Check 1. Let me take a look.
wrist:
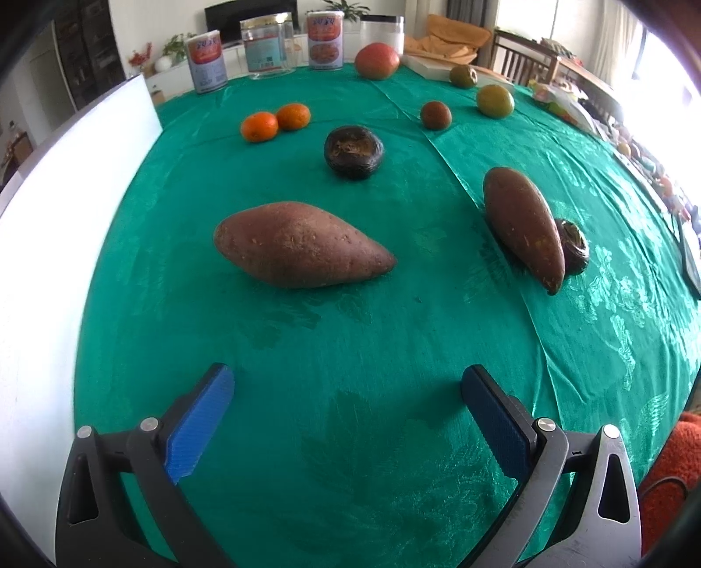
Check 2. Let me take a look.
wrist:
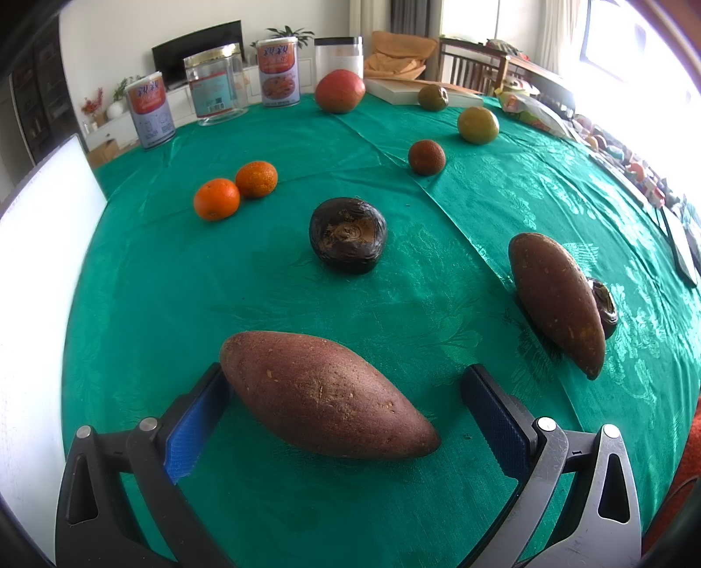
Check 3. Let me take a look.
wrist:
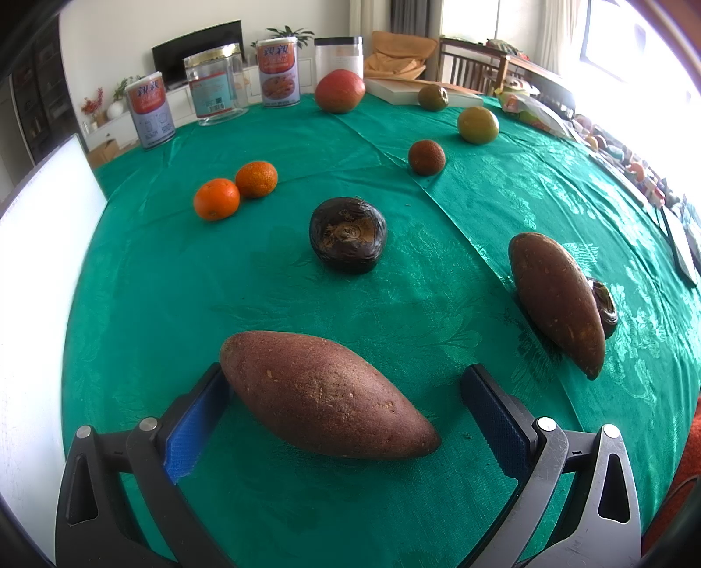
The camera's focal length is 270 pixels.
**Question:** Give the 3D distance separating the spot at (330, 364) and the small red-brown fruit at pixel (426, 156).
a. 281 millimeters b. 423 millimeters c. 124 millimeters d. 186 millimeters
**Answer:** d

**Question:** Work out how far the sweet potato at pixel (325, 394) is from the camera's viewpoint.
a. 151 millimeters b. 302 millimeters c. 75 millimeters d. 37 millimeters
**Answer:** c

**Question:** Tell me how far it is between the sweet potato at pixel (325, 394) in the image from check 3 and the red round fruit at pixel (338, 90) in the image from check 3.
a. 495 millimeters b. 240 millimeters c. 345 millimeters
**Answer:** c

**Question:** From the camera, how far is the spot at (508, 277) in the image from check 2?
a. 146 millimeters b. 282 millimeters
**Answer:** a

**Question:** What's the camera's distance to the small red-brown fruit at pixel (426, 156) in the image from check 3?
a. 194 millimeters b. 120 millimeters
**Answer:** a

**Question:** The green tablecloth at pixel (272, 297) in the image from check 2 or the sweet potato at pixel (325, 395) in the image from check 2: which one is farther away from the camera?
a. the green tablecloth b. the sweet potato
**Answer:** a

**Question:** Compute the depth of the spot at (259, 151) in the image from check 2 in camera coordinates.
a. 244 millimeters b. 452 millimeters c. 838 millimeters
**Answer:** a

